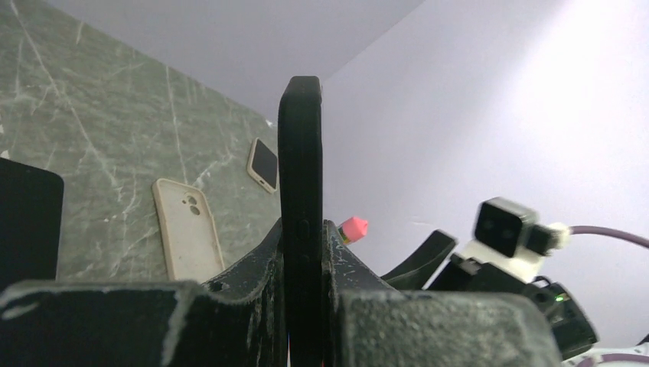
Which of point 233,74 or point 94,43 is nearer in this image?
point 94,43

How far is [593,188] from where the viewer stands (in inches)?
25.44

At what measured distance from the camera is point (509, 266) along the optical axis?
0.924 feet

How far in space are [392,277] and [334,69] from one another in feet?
2.44

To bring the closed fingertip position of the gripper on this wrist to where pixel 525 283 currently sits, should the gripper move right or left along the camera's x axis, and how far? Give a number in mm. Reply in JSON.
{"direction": "right", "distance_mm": 162}

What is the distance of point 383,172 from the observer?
0.82 meters

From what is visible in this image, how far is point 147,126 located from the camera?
0.47 meters

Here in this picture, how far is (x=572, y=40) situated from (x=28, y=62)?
92.7cm

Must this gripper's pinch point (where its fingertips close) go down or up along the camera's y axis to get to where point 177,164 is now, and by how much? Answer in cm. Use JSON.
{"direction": "up", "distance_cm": 4.8}

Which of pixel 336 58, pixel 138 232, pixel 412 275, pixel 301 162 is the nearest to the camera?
pixel 301 162

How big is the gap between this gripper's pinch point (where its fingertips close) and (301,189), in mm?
68

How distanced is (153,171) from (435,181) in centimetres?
58.9

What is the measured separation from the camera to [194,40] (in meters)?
0.61

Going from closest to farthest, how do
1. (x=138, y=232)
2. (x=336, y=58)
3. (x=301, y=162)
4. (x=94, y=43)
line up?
1. (x=301, y=162)
2. (x=138, y=232)
3. (x=94, y=43)
4. (x=336, y=58)

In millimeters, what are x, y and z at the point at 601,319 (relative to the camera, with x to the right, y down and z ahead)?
(522, 253, 615)

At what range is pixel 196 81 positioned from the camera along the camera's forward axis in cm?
69.1

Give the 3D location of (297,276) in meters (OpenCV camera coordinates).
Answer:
(-0.007, 0.024, 0.086)

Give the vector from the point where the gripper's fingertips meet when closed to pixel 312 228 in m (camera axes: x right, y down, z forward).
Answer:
(0.003, -0.006, -0.062)

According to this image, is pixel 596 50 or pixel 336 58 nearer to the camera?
pixel 596 50

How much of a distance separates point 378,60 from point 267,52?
302 mm

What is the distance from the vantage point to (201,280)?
0.38m

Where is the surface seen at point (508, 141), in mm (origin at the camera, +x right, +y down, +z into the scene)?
(402, -97, 714)

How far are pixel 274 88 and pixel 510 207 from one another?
67.9 cm

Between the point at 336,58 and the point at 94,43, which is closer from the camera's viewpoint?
the point at 94,43

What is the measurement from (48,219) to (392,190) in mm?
663

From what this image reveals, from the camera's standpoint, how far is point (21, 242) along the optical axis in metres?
0.25

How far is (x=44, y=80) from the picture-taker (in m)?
0.37
